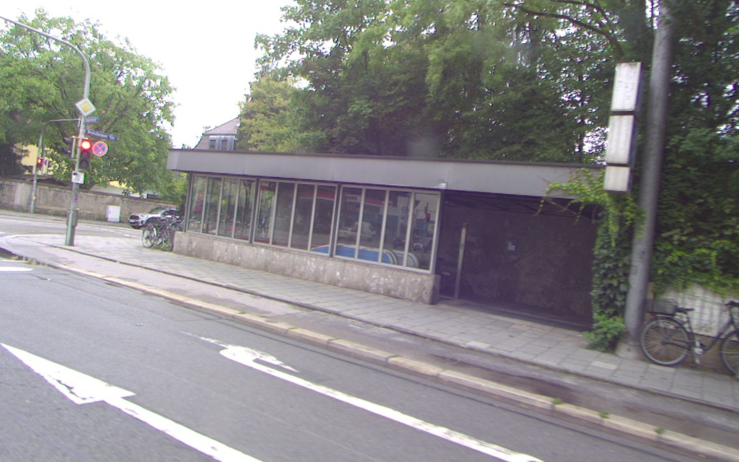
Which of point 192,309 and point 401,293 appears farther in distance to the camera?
point 401,293

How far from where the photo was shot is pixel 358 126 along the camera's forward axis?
15.2 m

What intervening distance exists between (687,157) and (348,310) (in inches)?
245

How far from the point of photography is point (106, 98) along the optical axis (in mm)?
32770

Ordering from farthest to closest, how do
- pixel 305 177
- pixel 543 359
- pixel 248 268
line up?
pixel 248 268
pixel 305 177
pixel 543 359

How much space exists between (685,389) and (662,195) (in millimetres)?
4243

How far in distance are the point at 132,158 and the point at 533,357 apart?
36.4 meters

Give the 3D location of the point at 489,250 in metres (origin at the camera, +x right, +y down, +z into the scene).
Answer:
(3.44, 0.53, 14.72)

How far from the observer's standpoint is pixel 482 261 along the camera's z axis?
48.6 feet

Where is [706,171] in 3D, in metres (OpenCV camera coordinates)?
(5.41, -0.92, 8.19)

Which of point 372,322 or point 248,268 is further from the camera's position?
point 248,268

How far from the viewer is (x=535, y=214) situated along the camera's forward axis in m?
14.1

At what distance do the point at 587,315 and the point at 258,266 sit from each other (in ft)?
28.6

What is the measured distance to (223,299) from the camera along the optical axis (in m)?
9.54

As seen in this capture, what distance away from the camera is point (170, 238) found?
16703 millimetres

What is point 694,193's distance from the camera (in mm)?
8215

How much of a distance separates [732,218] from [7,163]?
41.1m

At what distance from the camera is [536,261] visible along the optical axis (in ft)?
45.8

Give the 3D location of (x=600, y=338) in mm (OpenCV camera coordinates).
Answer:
(3869, 1732, 8563)

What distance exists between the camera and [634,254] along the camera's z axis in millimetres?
8542

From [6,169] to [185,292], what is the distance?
112 ft

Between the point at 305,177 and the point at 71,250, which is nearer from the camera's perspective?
the point at 305,177

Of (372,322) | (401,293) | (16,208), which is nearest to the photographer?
(372,322)
